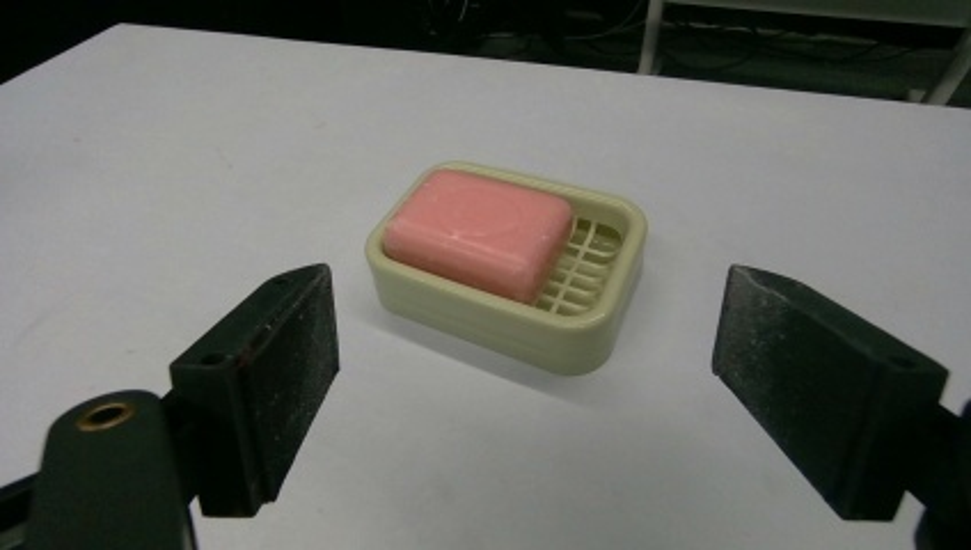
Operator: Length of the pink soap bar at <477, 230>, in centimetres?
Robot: close to 7.6 cm
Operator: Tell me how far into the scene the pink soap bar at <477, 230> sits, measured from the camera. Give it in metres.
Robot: Roughly 0.222 m from the viewpoint.
